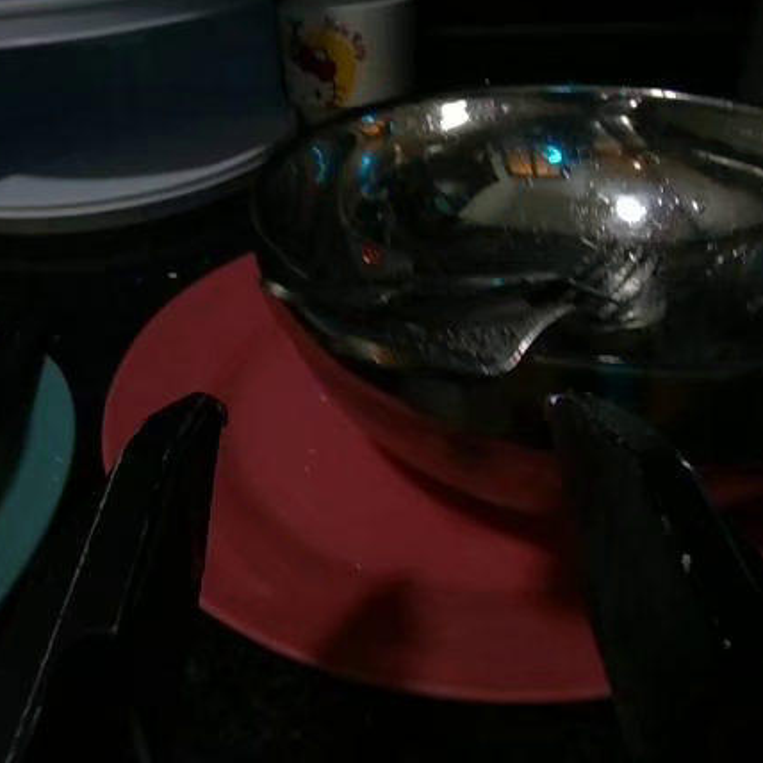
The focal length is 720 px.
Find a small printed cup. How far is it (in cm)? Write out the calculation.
Pixel: (346, 36)
Opposite edges: (285, 57), (413, 49)
Apparent size = √((413 - 285)² + (57 - 49)²) = 128 px
Real size ≈ 7.9 cm
Depth = focal length · real size / apparent size = 720 · 7.9 / 128 = 44.4 cm
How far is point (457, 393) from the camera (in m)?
0.129
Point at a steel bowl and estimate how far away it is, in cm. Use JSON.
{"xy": [735, 232], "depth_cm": 19.9}
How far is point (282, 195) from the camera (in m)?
0.196
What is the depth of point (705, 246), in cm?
20.0
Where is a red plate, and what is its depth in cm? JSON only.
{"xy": [366, 574], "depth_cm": 17.0}
